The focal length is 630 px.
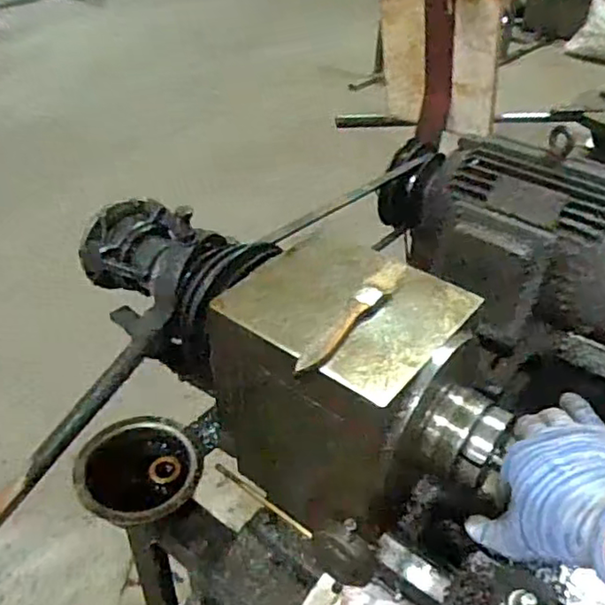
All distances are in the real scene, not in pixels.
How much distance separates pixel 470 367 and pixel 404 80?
538mm

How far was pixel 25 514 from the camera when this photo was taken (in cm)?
145.0

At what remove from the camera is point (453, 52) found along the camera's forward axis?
0.94m

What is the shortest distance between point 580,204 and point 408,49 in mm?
434

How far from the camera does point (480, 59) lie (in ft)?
2.98

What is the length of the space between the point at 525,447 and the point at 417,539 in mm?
201

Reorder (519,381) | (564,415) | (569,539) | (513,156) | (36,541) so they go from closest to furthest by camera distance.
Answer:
1. (569,539)
2. (564,415)
3. (513,156)
4. (519,381)
5. (36,541)

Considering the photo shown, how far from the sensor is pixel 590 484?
0.36 meters

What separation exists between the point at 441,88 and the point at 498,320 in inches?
17.86

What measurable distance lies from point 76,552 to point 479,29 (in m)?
1.30

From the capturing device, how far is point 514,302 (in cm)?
68.4

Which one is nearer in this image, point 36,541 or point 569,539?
point 569,539

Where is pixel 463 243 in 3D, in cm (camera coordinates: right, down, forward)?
(17.7, -6.5, 69.2)

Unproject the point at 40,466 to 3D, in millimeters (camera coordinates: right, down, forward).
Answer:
(-203, 127, 486)

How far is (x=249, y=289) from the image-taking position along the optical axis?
0.51m

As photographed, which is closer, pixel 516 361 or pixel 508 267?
pixel 508 267

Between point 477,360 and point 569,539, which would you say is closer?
point 569,539

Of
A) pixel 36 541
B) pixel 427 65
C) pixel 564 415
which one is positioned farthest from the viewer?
pixel 36 541

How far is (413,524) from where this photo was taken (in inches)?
22.38

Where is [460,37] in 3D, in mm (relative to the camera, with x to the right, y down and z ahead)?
(228, -383, 905)

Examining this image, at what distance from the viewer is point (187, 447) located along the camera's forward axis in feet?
2.29

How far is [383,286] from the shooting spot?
51.9 centimetres

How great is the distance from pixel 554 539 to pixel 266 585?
0.36 m
